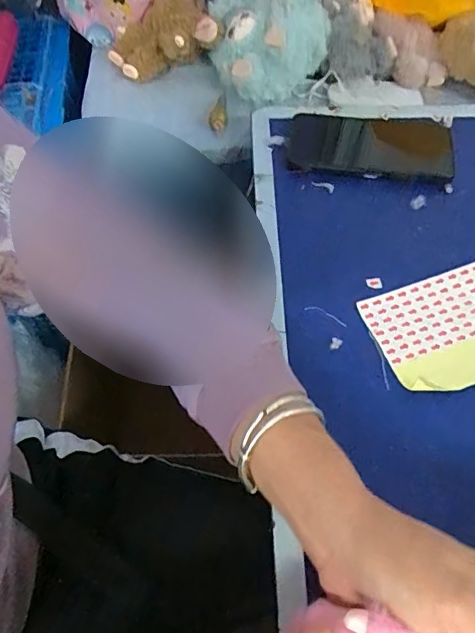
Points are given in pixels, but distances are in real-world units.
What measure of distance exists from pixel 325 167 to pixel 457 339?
0.21 meters

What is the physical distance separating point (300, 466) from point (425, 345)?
180 millimetres

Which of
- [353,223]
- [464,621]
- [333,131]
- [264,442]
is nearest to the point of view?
[464,621]

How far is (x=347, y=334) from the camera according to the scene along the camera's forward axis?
16.39 inches

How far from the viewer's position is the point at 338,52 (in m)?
0.59

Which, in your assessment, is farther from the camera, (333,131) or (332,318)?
(333,131)

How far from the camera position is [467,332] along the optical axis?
0.42 meters

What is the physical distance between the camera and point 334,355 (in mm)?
406

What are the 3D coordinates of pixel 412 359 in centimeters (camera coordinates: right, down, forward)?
(14.0, 3.4, 40.5)

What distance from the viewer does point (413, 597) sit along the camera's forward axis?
0.770 feet

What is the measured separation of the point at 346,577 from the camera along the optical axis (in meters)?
0.26

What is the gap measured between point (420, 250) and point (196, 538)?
1.169 ft

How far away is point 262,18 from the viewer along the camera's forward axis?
1.882ft

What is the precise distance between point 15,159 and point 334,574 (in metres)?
0.27

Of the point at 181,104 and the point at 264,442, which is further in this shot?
the point at 181,104

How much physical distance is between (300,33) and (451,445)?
18.15 inches

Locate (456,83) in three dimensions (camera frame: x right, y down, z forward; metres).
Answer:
(0.264, -0.282, 0.616)

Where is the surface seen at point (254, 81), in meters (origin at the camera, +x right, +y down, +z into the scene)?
(0.019, -0.267, 0.580)

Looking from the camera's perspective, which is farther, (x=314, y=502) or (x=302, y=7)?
(x=302, y=7)

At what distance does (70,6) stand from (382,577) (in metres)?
0.70

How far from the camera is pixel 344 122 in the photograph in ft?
1.75

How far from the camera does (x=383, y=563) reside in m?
0.25

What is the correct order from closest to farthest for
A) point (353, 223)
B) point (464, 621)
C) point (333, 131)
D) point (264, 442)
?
point (464, 621), point (264, 442), point (353, 223), point (333, 131)
